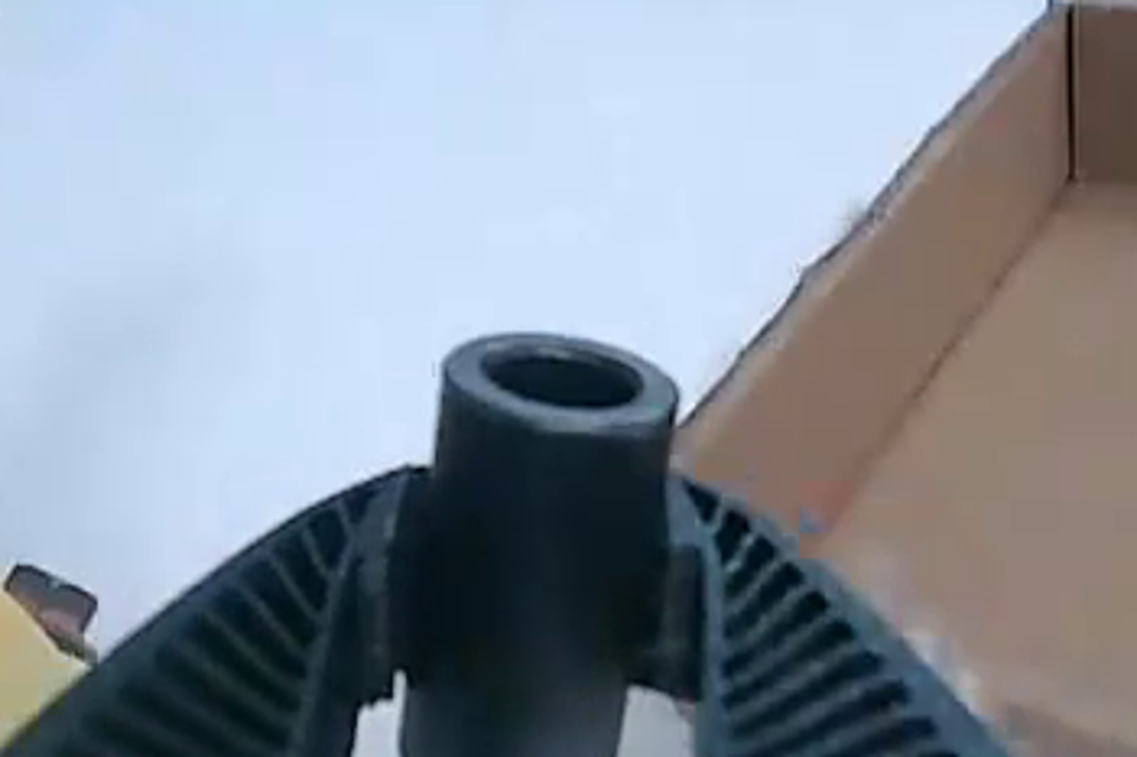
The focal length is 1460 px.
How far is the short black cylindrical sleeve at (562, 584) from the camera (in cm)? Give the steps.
True size ≈ 2.0 cm
Edge pixels: (418, 553), (663, 607)
Size in pixels = sqrt((663 - 418)^2 + (607 - 553)^2) = 251 px
Distance from the camera = focal length * true size / size in pixels = 1460 * 2.0 / 251 = 11.6 cm
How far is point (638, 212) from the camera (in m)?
0.327
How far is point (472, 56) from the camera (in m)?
0.405
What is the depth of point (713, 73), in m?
0.365
